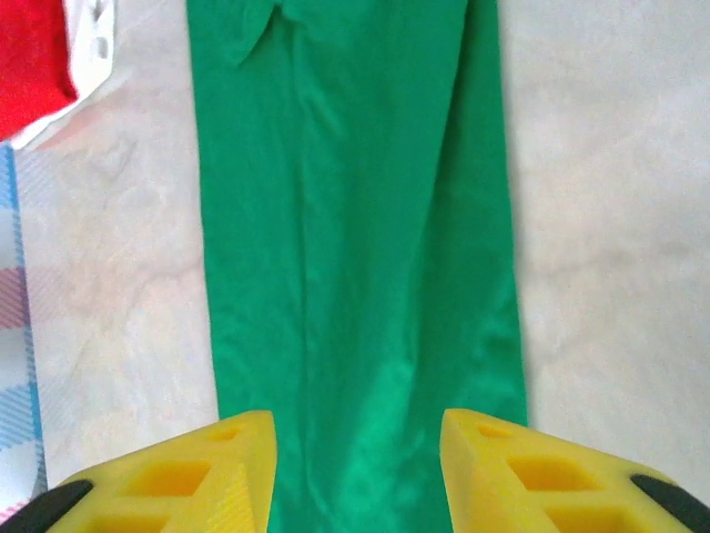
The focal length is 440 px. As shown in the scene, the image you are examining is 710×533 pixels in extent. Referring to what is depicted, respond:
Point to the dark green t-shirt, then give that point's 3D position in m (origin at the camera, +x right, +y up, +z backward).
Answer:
[355,222], at (0.003, 0.023, -0.226)

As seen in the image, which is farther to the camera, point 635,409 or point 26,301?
point 26,301

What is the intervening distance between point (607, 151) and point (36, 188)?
0.603 metres

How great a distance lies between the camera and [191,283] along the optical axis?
0.332 m

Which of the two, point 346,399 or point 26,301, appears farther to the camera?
point 26,301

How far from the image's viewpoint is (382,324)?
0.222m

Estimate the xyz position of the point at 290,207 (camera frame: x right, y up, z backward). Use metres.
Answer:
(-0.035, 0.036, -0.255)

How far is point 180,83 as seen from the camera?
318mm

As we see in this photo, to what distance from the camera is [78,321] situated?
47.9 cm

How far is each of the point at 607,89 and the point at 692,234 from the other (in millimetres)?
59

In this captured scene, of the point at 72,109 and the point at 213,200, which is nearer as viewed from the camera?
the point at 213,200

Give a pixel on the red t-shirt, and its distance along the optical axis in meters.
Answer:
(28, 57), 0.404 meters

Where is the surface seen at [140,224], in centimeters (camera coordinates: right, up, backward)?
(-18.0, 3.7, -37.3)

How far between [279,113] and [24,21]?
32.7 centimetres

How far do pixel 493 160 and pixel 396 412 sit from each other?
0.422ft

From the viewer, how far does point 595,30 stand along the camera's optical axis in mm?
156

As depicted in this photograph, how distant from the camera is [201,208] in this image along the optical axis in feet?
1.007

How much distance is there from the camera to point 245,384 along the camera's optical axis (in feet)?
0.954

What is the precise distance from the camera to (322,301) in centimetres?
24.4
